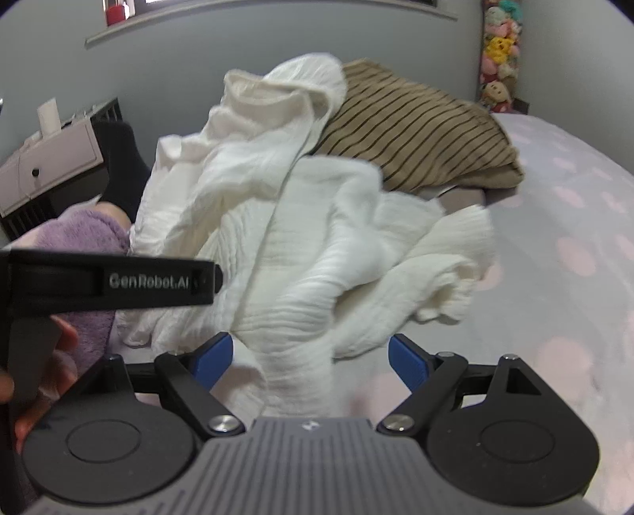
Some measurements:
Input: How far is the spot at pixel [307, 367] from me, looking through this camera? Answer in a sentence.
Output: From where the picture was taken, the spot at pixel [307, 367] is about 16.0 centimeters away.
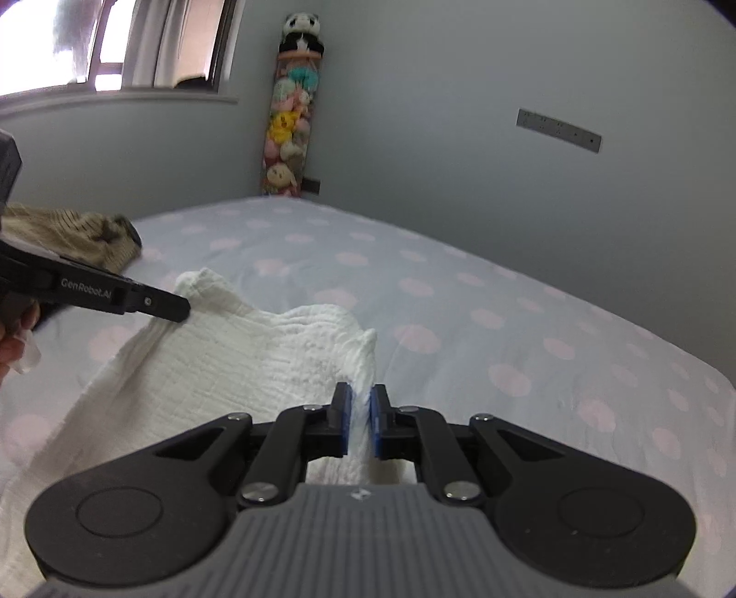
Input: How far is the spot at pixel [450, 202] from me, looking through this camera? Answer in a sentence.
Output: From where the picture was taken, the spot at pixel [450, 202] is about 156.4 centimeters away.
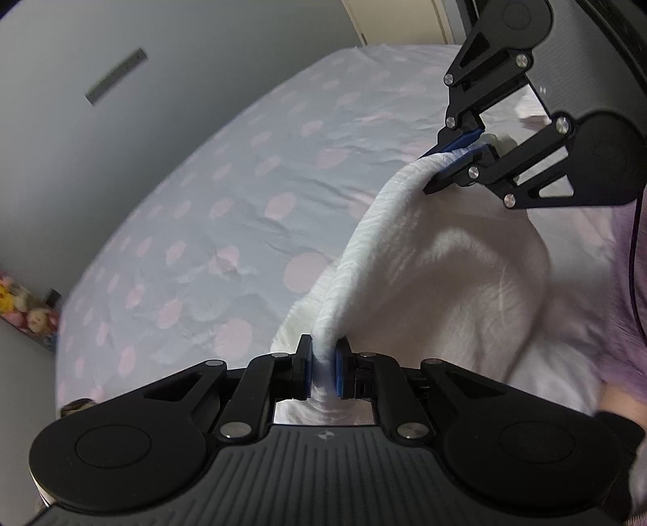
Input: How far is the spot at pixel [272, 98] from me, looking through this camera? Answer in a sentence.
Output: From where the picture was taken, the spot at pixel [272, 98] is about 94.6 centimeters away.
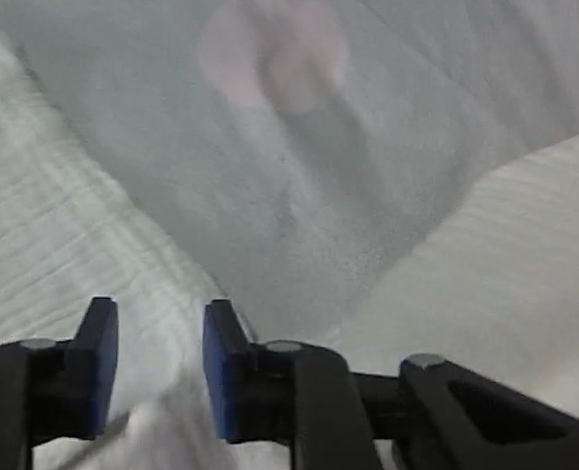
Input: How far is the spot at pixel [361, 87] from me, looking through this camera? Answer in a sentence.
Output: From where the picture was taken, the spot at pixel [361, 87] is about 27.1 centimeters away.
